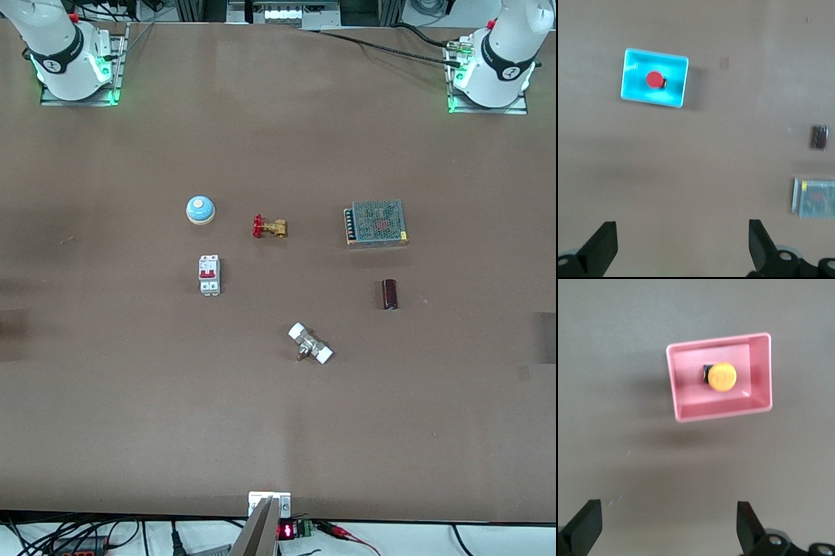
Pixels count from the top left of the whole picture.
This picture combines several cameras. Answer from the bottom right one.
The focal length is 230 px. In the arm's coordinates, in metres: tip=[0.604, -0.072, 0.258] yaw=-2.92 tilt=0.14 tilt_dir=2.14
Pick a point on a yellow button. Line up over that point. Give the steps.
Yellow button: pixel (721, 377)
Where the gripper would land: (672, 421)
Gap right in the image ~ 0.069 m
Gap up in the image ~ 0.080 m
Image right, in the arm's axes = (cos(yaw), sin(yaw)) = (cos(-2.92), sin(-2.92)) = (-0.976, -0.220)
Image up, in the arm's axes = (-sin(yaw), cos(yaw)) = (0.220, -0.976)
Move = gap right * image right + gap up * image up = 0.069 * (-0.976, -0.220) + 0.080 * (0.220, -0.976) = (-0.050, -0.093) m
New position = tip + move = (0.604, -0.072) + (-0.050, -0.093) = (0.554, -0.165) m
Length of the move = sqrt((-0.050)**2 + (-0.093)**2) = 0.106 m
Lined up before moving (within 0.02 m)? 0.106 >= 0.02, so no
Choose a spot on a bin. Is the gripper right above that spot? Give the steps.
Bin: pixel (759, 375)
Where the gripper would land: (672, 421)
Gap right in the image ~ 0.140 m
Gap up in the image ~ 0.080 m
Image right, in the arm's axes = (cos(yaw), sin(yaw)) = (cos(-2.92), sin(-2.92)) = (-0.976, -0.220)
Image up, in the arm's axes = (-sin(yaw), cos(yaw)) = (0.220, -0.976)
Move = gap right * image right + gap up * image up = 0.140 * (-0.976, -0.220) + 0.080 * (0.220, -0.976) = (-0.119, -0.109) m
New position = tip + move = (0.604, -0.072) + (-0.119, -0.109) = (0.485, -0.181) m
Length of the move = sqrt((-0.119)**2 + (-0.109)**2) = 0.161 m
Lined up (within 0.02 m)? 0.161 >= 0.02, so no
